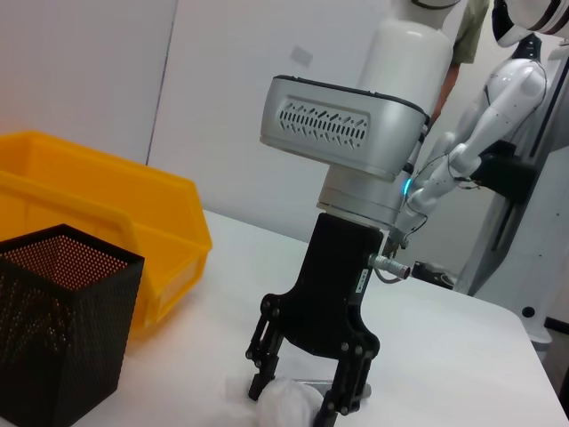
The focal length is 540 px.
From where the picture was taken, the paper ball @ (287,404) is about 0.39m away.
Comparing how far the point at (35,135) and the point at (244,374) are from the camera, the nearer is the point at (244,374).
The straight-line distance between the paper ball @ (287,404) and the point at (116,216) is 0.19m.
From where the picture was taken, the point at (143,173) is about 0.54m away.
